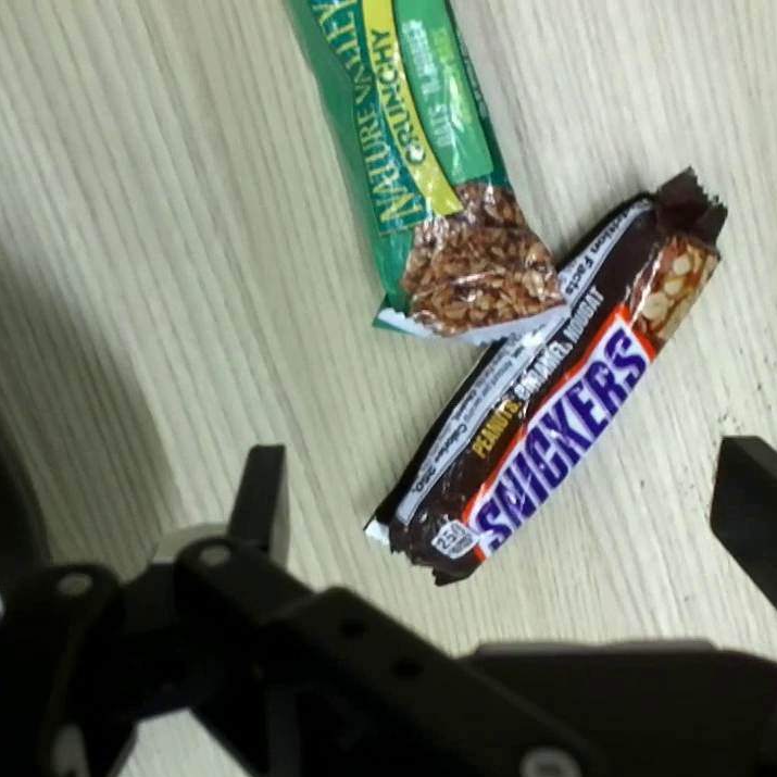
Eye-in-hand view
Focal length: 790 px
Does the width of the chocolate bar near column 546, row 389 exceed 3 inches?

nope

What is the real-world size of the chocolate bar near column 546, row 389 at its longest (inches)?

That's around 5.2 inches.

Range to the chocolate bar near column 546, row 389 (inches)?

Around 9.0 inches.

